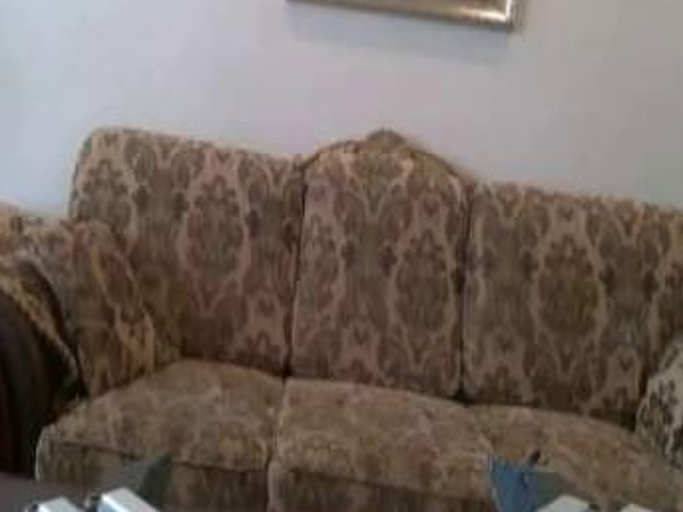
How far from point (658, 301) is point (612, 457)? Report lengths in feet. My estimate is 1.8 ft.
Based on this photo, what's the distance between point (377, 188) and point (584, 331)? Report lengths in feet. Straight line: 2.4 ft.
Farther one, point (612, 457) or point (682, 333)? Point (682, 333) is the farther one.
Please report the distance between the lens and point (24, 22). Report lengths in feet. Maybe 7.6 ft.
Work out how far point (349, 220) is from point (24, 22). Report lengths in feet. ~4.4 ft
Tell me if point (349, 220) is nearer to the camera than 4.6 ft. Write 1 for yes and 0 for no. 0
Point (584, 331) — depth? Report lengths in feet. Roughly 6.8 ft.
Along the viewing direction, how far away is point (377, 188)? Report lengths in feet. It's roughly 7.0 ft from the lens.
